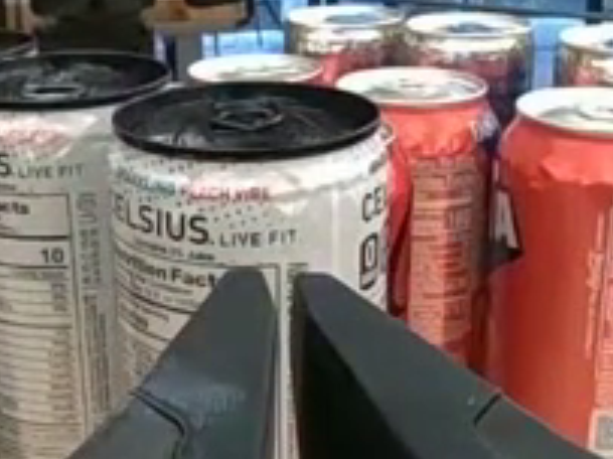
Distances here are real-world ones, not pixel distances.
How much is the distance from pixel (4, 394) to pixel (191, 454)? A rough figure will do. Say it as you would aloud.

eighteen centimetres

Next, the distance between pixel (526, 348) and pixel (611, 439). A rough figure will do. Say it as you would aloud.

four centimetres

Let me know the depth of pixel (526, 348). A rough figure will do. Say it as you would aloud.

thirty-four centimetres

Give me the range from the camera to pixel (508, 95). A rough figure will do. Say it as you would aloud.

forty centimetres

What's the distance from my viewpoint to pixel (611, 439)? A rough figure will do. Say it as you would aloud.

thirty-four centimetres

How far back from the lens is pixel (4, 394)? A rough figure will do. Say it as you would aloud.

twenty-three centimetres

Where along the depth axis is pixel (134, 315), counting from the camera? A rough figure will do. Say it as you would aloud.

twenty centimetres

